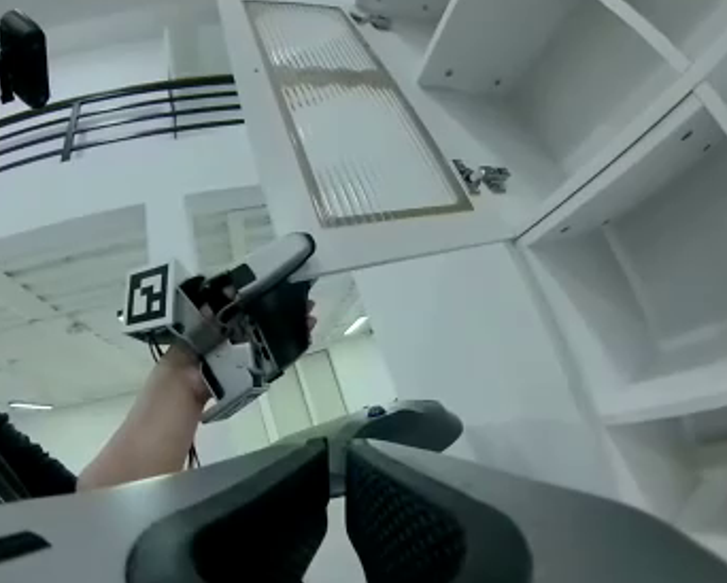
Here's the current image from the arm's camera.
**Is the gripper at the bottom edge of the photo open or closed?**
The gripper is nearly closed, with only a narrow gap between the tips of its jaws.

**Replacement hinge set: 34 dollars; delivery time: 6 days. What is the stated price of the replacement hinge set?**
34 dollars

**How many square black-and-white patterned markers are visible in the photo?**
There is one such marker visible.

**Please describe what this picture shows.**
The picture shows a white cabinet with empty shelves and an open door with a ribbed glass panel, while a person's arm fitted with a hand-held device reaches towards the door and another gripper appears in the foreground.

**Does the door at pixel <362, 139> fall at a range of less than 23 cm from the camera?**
No.

